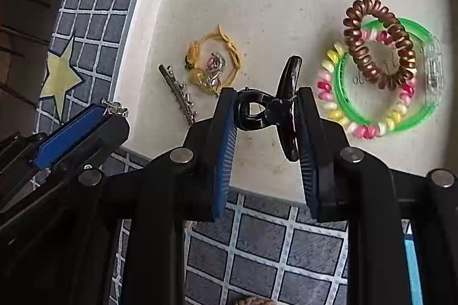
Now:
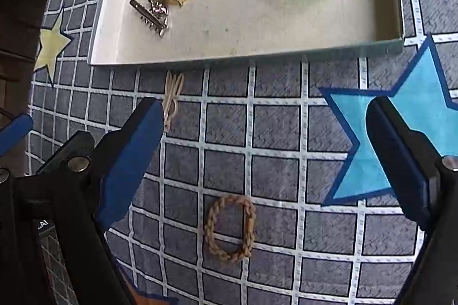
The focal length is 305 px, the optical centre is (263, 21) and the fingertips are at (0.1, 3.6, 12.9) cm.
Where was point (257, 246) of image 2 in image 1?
out of view
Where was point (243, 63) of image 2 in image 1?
[285, 202]
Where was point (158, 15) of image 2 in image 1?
[188, 103]
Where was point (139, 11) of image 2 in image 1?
[165, 82]
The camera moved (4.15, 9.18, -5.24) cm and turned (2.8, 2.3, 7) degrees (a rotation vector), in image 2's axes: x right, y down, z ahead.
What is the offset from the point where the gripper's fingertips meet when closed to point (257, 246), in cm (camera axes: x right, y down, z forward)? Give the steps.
Match in image 1: out of view, so can't triangulate
Depth by eye ~ 18.8 cm
Right of the camera ~ -0.5 cm
Down from the camera ~ 17.3 cm
From the fingertips = (right, down, depth) - fingertips = (-0.5, 17.3, 18.8) - (0.1, 3.6, 12.9) = (-0.6, 13.7, 5.9) cm
Between the fingers? no
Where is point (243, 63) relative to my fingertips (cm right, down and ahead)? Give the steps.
Match in image 1: (285, 202)
Lens distortion: too large to triangulate
Depth by eye ~ 23.1 cm
Right of the camera = (x - centre x) * depth / focal length = (243 - 263) * 23.1 / 305 = -1.5 cm
Down from the camera = (y - centre y) * depth / focal length = (63 - 21) * 23.1 / 305 = 3.2 cm
From the fingertips = (right, down, depth) - fingertips = (-1.5, 3.2, 23.1) - (0.1, 3.6, 12.9) = (-1.6, -0.4, 10.2) cm
Between the fingers? no
